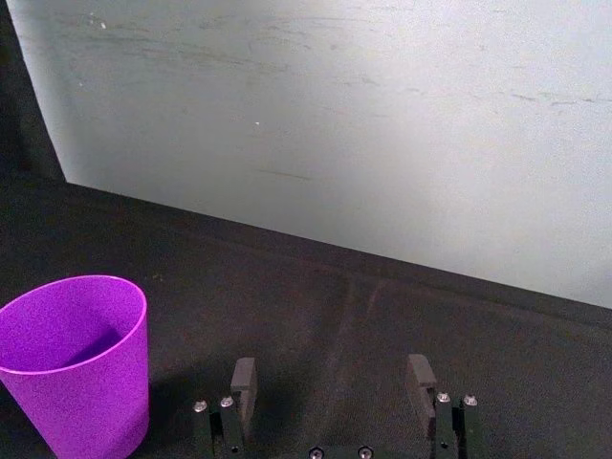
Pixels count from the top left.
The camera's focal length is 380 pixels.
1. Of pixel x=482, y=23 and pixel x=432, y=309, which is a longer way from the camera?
Pixel x=482, y=23, by depth.
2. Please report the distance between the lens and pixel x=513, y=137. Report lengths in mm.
Somewhere near 570 mm.
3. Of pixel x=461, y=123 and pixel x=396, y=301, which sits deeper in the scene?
Pixel x=461, y=123.
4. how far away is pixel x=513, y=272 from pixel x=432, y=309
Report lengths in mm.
approx 432 mm
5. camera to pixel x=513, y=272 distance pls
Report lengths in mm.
It's about 665 mm away.
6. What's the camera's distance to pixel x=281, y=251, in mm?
Estimated at 381 mm.
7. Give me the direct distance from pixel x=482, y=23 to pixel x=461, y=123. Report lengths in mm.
About 139 mm, straight-line.
